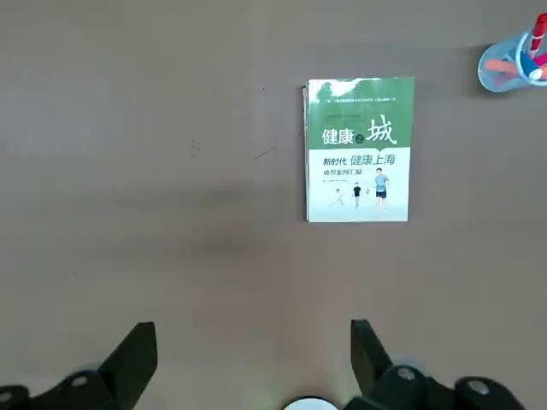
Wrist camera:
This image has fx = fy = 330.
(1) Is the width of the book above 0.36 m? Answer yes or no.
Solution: No
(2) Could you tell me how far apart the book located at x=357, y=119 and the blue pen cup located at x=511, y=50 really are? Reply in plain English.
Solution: Just about 0.250 m.
